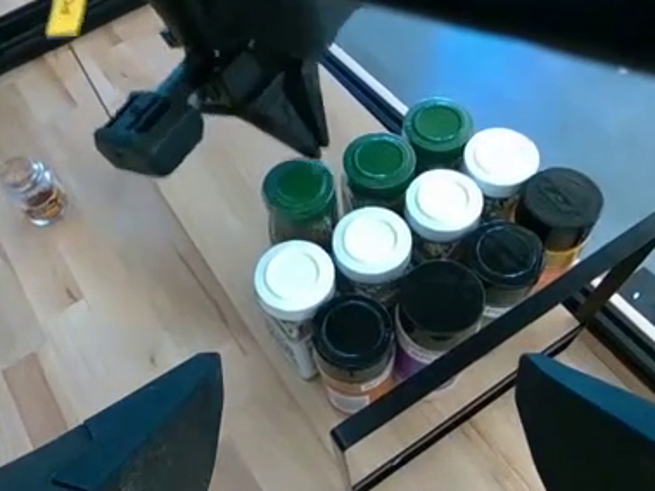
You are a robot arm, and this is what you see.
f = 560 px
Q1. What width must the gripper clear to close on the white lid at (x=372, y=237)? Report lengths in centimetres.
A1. 4.4 centimetres

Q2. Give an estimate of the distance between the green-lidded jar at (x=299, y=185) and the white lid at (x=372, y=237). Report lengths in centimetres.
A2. 5.7 centimetres

